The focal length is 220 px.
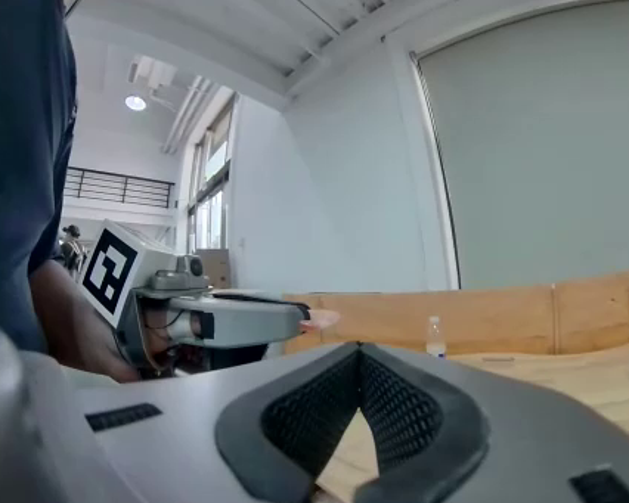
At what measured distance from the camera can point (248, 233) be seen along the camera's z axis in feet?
8.092

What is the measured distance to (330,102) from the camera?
1.585 m

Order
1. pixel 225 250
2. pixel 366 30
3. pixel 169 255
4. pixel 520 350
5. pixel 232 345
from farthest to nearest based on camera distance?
pixel 225 250 > pixel 366 30 > pixel 520 350 > pixel 169 255 > pixel 232 345

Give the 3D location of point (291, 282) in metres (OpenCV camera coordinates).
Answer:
(-0.190, 0.252, 1.851)

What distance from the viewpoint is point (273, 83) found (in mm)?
1854

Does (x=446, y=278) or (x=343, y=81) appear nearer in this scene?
(x=446, y=278)

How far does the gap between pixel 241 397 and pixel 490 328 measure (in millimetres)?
1004

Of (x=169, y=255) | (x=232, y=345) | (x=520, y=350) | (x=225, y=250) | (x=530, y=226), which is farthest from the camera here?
(x=225, y=250)

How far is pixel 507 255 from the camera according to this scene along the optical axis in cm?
84.2

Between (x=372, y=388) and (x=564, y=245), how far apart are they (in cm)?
124.9

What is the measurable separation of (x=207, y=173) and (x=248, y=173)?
11.465ft

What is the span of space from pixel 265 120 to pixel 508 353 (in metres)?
2.955

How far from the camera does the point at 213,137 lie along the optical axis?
18.242 feet

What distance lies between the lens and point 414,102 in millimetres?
1046

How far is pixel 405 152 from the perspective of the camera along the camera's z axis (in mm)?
1103

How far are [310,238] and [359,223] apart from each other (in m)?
0.460

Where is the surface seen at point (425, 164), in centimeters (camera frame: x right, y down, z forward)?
(56.0, -45.3, 99.7)

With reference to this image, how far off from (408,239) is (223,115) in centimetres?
597.5

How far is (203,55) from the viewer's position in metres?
1.438

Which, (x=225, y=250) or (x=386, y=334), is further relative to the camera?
(x=225, y=250)

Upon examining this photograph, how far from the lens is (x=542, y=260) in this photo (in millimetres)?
714

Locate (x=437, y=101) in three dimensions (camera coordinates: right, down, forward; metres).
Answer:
(0.739, -0.966, 1.088)
